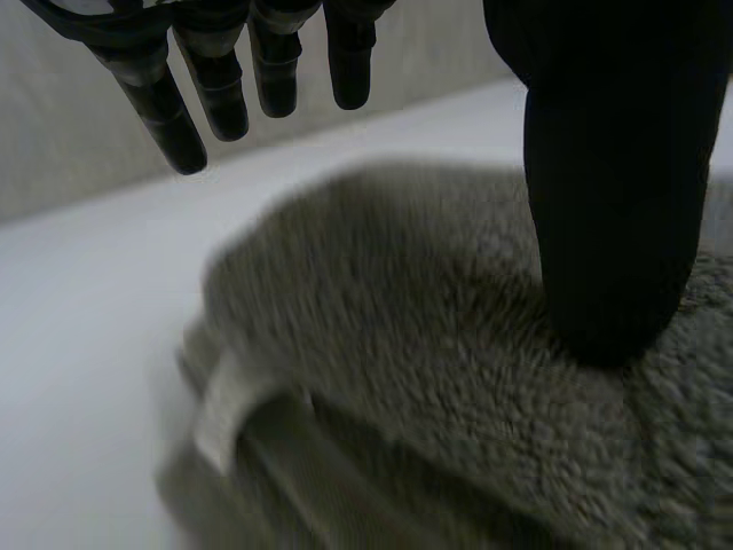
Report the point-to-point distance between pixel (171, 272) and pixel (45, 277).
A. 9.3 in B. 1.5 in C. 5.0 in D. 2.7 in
C.
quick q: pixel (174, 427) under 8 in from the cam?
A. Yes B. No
B.
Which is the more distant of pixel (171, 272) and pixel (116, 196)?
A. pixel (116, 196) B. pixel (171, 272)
A.
